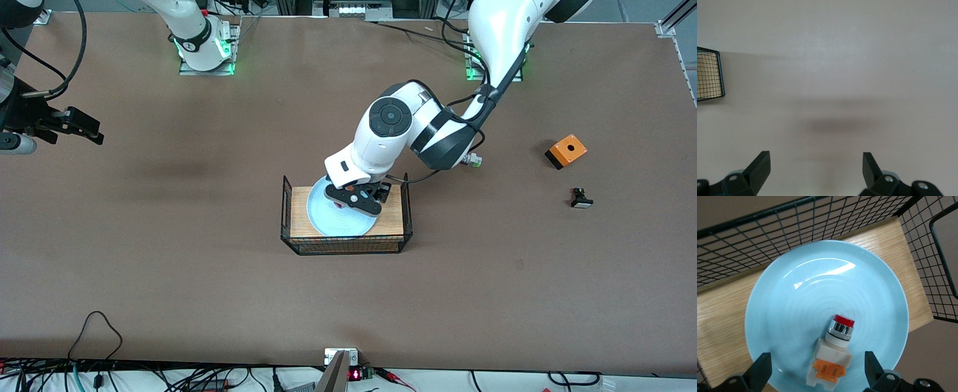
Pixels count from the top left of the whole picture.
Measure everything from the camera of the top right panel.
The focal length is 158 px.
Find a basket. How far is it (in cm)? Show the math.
Position in the image: (709, 73)
Edges: (711, 50), (711, 99)
Size in pixels = 99 - 50 = 49 px
Actual size ≈ 16.0 cm
Depth = focal length × actual size / size in pixels = 158 × 16.0 / 49 = 51.6 cm
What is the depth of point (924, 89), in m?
0.556
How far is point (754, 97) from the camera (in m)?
0.570
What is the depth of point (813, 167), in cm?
61.0
